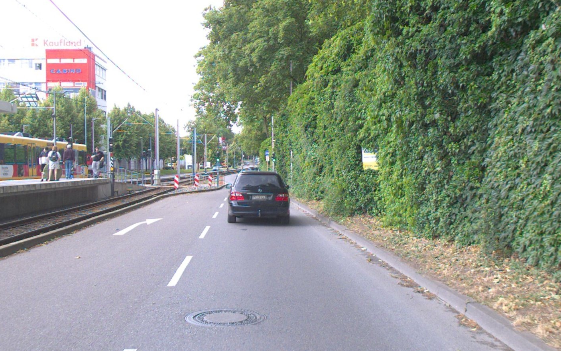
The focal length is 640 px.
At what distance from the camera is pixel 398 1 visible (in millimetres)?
11039

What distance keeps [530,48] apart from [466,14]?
1.13m

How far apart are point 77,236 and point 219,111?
1345 inches

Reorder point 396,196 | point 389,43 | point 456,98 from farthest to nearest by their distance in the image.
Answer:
point 396,196 → point 389,43 → point 456,98

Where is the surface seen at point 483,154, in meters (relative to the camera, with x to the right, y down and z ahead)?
(3.11, -0.30, 9.93)

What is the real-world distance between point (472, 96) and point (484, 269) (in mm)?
2393

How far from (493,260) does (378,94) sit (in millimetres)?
6250

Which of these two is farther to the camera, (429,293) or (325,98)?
(325,98)

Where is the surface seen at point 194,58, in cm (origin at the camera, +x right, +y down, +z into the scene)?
(-681, -891, 5095)

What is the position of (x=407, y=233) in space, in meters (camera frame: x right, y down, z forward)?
(2.62, 1.13, 13.38)

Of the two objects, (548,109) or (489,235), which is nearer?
(548,109)

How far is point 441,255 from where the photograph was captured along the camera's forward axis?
10.1 meters

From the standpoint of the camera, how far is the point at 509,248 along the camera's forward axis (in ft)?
30.1

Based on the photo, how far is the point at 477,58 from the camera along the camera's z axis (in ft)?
31.0

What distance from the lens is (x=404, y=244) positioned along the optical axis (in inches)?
466

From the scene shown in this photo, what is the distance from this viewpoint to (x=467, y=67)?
9397 millimetres

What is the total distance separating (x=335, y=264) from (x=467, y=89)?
3378 millimetres

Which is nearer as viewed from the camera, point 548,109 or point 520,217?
point 548,109

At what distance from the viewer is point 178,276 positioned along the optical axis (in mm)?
9251

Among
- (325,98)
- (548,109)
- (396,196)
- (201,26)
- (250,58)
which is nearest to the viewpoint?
(548,109)

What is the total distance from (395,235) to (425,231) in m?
1.41

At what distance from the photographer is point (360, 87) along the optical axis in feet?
54.4

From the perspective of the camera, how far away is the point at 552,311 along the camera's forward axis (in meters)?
6.42
